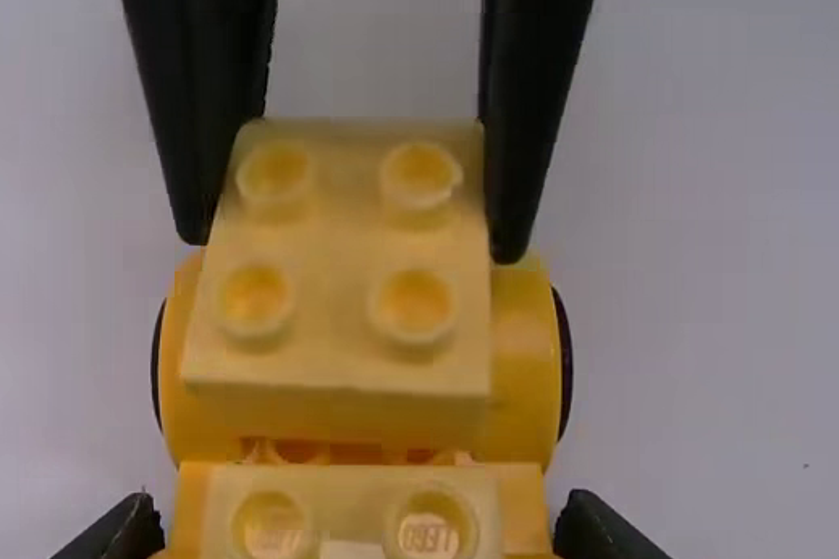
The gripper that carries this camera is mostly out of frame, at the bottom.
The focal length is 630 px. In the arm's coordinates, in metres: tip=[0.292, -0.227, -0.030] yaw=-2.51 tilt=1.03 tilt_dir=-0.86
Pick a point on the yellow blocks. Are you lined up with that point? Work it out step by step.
Yellow blocks: pixel (337, 346)
Where the gripper would land if it went straight down: (346, 532)
Offset right in the picture ≈ 0.005 m
Offset up in the picture ≈ 0.009 m
Picture right, in the arm's axes = (cos(yaw), sin(yaw)) = (cos(-2.51), sin(-2.51)) = (-0.807, -0.590)
Picture up, in the arm's axes = (-sin(yaw), cos(yaw)) = (0.590, -0.807)
Move = offset right * picture right + offset up * picture up = 0.005 * (-0.807, -0.590) + 0.009 * (0.590, -0.807) = (0.001, -0.010) m
Goal = tip + move = (0.292, -0.227) + (0.001, -0.010) = (0.293, -0.237) m
Length of the move = sqrt(0.001^2 + (-0.010)^2) = 0.010 m
Lined up (within 0.02 m)? 0.010 < 0.02, so yes
